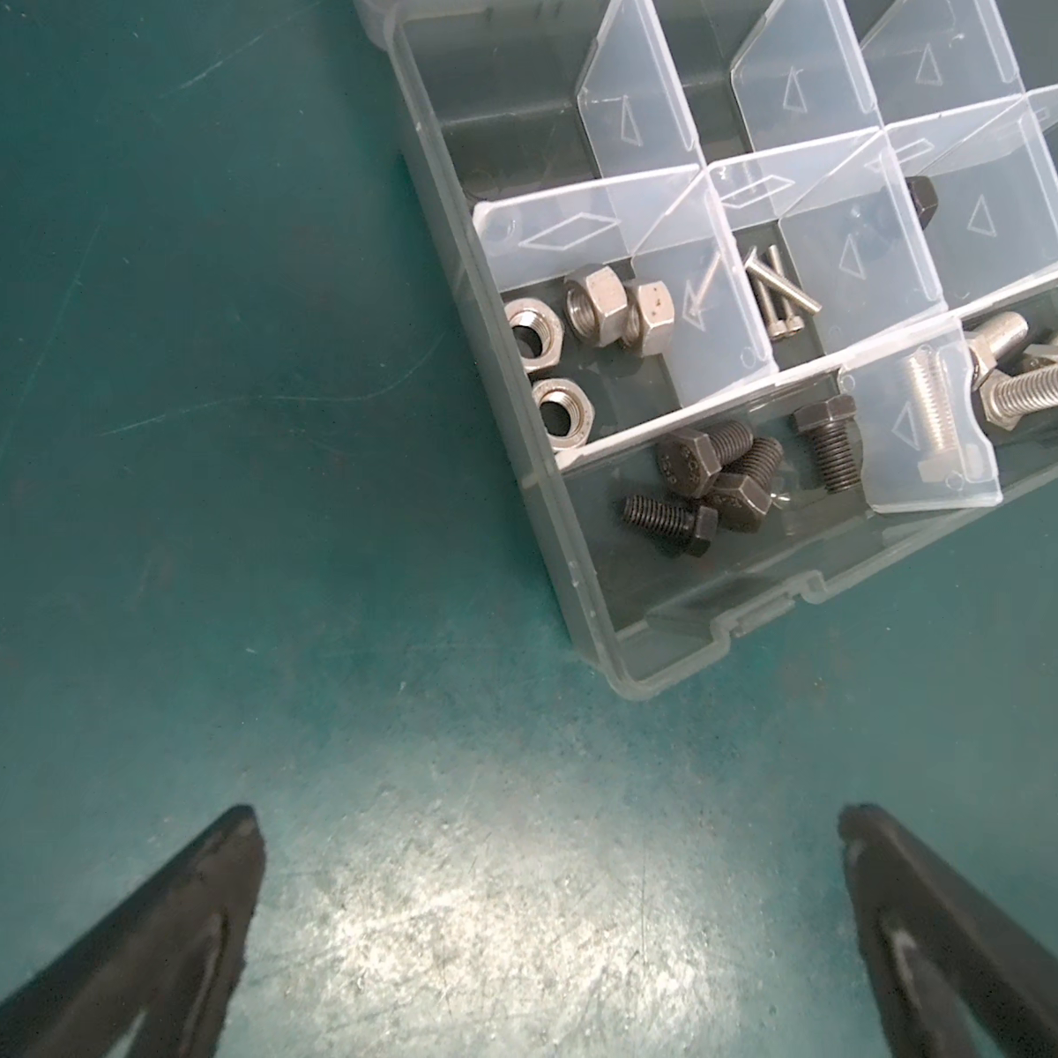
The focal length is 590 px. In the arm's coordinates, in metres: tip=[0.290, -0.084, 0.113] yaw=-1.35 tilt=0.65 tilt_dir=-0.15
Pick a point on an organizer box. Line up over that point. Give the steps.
Organizer box: at (684, 642)
Spot straight below the gripper: (457, 725)
Offset right in the image ≈ 0.063 m
Offset up in the image ≈ 0.026 m
Image right, in the arm's axes = (cos(yaw), sin(yaw)) = (cos(-1.35), sin(-1.35)) = (0.219, -0.976)
Image up, in the arm's axes = (-sin(yaw), cos(yaw)) = (0.976, 0.219)
Move = offset right × image right + offset up × image up = 0.063 × (0.219, -0.976) + 0.026 × (0.976, 0.219) = (0.039, -0.056) m
Target = tip + move = (0.290, -0.084) + (0.039, -0.056) = (0.329, -0.140) m
Distance to move = √(0.039² + (-0.056)²) = 0.068 m
Lined up to begin with (within 0.02 m)? 0.068 ≥ 0.02, so no
